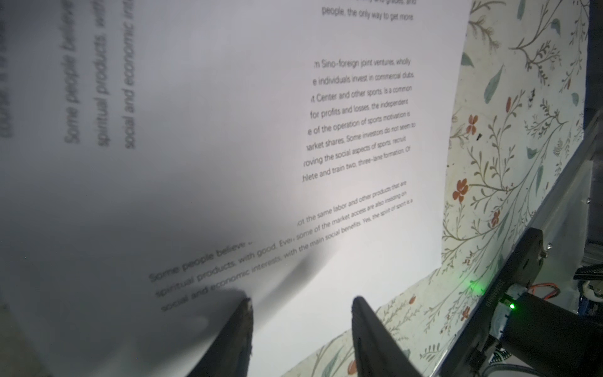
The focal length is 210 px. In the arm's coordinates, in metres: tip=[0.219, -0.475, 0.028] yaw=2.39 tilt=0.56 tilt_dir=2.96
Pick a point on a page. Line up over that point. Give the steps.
Page: pixel (225, 140)
Where the gripper would land: (287, 293)
Offset right in the image ≈ -0.026 m
Offset up in the image ≈ 0.069 m
Image right, in the arm's axes = (cos(yaw), sin(yaw)) = (cos(2.39), sin(2.39)) = (-0.731, 0.683)
Image up, in the arm's axes = (-sin(yaw), cos(yaw)) = (-0.683, -0.731)
Move = offset right * image right + offset up * image up = -0.026 * (-0.731, 0.683) + 0.069 * (-0.683, -0.731) = (-0.028, -0.068) m
New position = tip + move = (0.219, -0.475) + (-0.028, -0.068) = (0.191, -0.543) m
Distance to move = sqrt((-0.028)^2 + (-0.068)^2) = 0.074 m
Lined up to begin with (within 0.02 m)? 0.074 >= 0.02, so no
